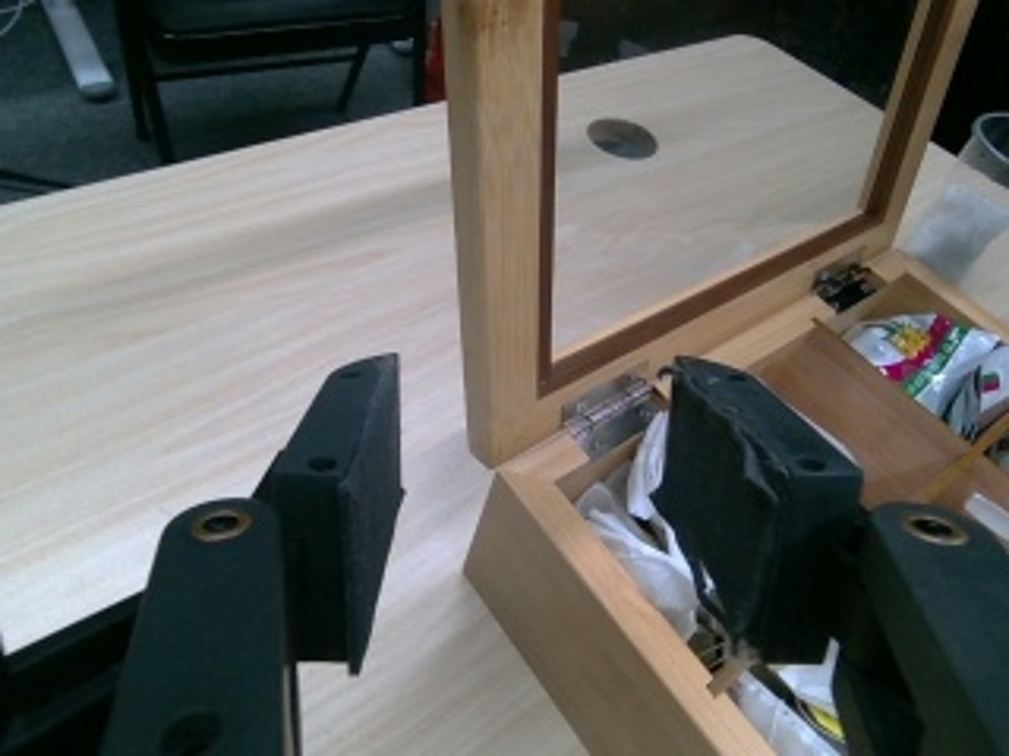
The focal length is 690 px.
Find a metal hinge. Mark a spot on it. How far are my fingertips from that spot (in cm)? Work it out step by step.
Where the fingertips would meet: at (537, 423), depth: about 11.4 cm
Metal hinge: at (610, 414), depth: about 22.0 cm
Forward = object depth - fingertip depth = 22.0 - 11.4 = 10.6 cm
Right of the fingertips: about 3.2 cm
Down from the fingertips: about 0.4 cm
Total distance = sqrt(forward^2 + right^2 + down^2) = sqrt(10.6^2 + 3.2^2 + 0.4^2) = 11.1 cm
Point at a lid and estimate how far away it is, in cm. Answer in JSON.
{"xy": [676, 174], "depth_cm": 20.8}
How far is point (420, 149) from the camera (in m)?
0.43
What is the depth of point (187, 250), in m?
0.34
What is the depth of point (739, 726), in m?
0.17
